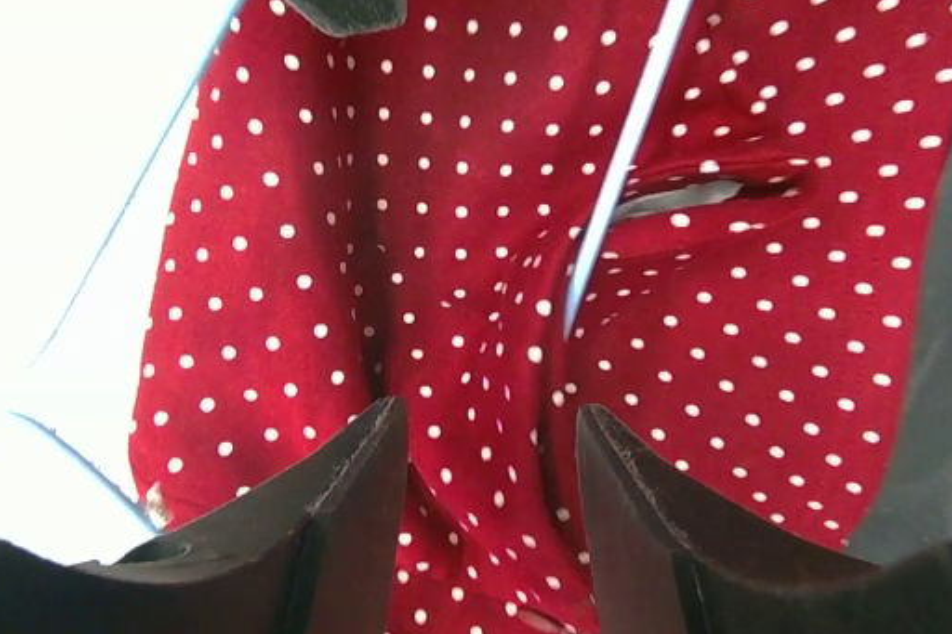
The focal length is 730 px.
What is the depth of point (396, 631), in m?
0.199
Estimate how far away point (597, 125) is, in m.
0.192
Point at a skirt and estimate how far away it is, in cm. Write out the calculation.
Position in the image: (475, 212)
Edge pixels: (166, 235), (908, 363)
Apparent span = √((908 − 166)² + (363 − 235)²) = 753 px
Real span ≈ 20.6 cm
Distance from the camera = focal length × real span / apparent span = 730 × 20.6 / 753 = 20.0 cm
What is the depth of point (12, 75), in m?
0.225
